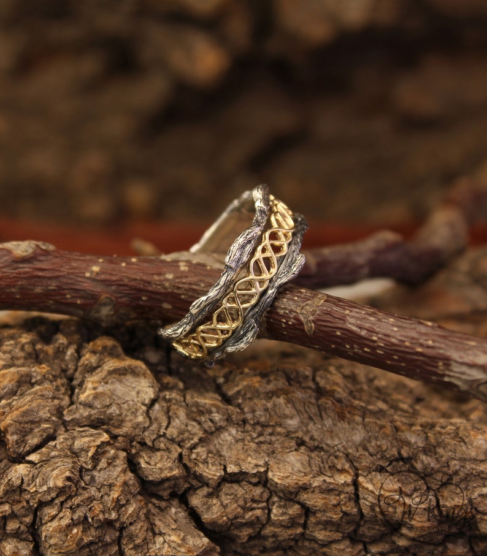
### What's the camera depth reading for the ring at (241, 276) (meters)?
0.103 m

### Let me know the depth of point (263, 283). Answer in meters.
0.104 m

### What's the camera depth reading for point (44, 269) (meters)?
0.108 m

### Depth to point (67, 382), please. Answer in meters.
0.107 m

